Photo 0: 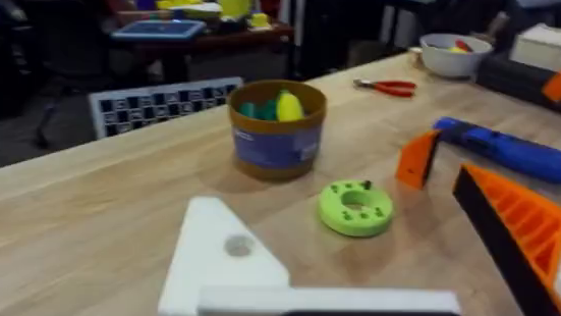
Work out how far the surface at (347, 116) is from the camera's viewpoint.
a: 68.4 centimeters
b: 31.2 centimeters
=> a
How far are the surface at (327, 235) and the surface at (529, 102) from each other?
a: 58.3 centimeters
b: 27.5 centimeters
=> a
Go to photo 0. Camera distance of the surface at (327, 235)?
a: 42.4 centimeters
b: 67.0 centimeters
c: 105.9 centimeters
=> a
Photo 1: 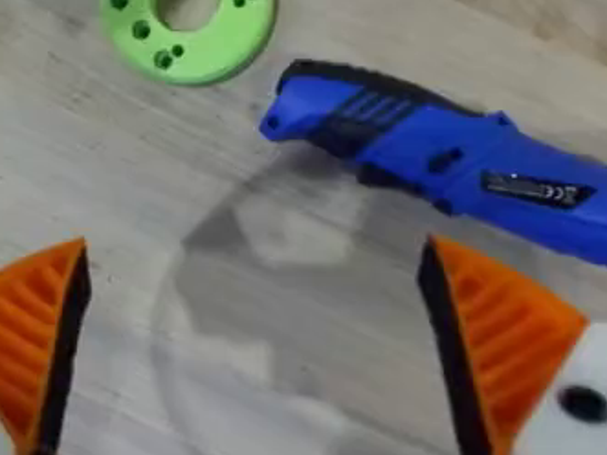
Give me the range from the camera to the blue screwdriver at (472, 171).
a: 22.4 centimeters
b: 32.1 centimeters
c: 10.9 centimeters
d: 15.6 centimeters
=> b
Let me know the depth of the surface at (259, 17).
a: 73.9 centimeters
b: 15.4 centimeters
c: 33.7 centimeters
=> c
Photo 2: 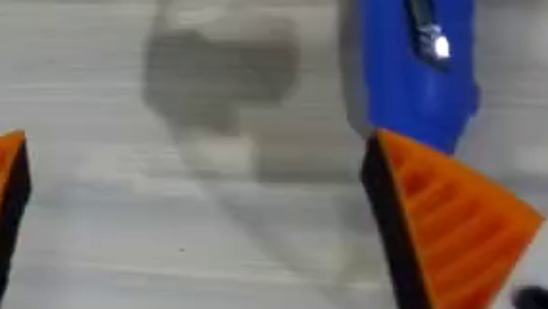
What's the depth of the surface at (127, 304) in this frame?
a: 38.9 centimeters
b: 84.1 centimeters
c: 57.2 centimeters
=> a
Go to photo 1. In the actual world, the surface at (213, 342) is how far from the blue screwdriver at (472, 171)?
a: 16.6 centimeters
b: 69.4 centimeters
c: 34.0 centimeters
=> a
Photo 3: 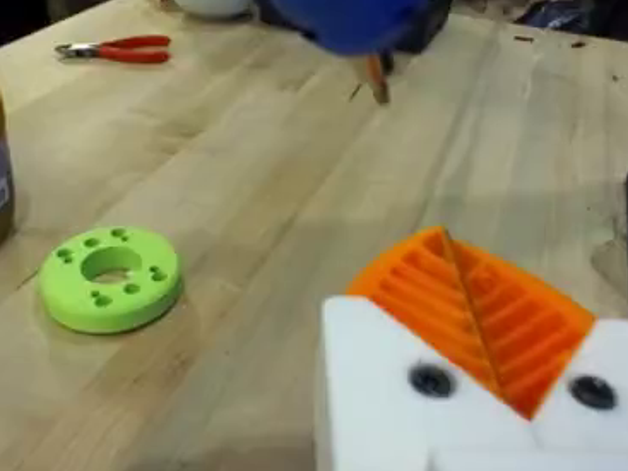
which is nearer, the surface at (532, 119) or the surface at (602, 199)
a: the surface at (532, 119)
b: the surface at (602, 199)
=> b
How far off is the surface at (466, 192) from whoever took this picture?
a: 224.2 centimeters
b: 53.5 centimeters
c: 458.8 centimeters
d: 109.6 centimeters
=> b
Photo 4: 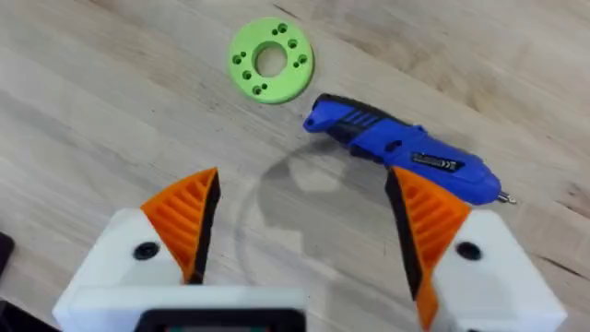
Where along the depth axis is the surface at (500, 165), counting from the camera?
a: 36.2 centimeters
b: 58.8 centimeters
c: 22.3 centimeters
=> a
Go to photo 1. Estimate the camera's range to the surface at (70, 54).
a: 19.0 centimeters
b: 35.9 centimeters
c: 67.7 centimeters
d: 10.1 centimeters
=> b
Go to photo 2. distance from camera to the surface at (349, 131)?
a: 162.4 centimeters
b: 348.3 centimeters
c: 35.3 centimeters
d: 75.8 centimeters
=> c
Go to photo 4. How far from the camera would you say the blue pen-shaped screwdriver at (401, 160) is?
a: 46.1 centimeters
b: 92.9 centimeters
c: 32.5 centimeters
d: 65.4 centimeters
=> c
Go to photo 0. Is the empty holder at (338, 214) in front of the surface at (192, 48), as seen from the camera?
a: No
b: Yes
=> b
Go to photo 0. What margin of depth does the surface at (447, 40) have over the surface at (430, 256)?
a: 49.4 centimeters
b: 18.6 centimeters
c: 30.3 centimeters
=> a
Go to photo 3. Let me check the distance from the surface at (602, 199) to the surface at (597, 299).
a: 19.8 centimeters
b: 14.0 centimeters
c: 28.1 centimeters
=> b
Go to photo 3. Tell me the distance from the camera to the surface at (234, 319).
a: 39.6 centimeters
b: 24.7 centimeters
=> a
